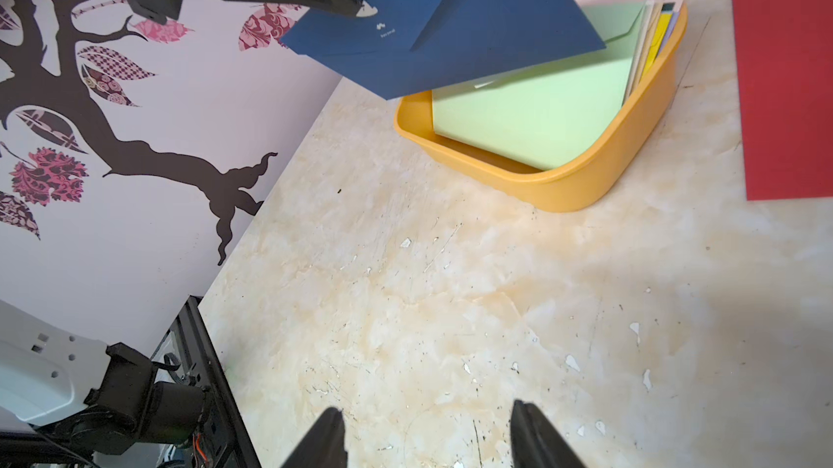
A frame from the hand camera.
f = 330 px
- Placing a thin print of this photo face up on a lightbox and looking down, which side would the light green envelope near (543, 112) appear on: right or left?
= right
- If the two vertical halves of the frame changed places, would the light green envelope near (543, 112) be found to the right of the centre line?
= no
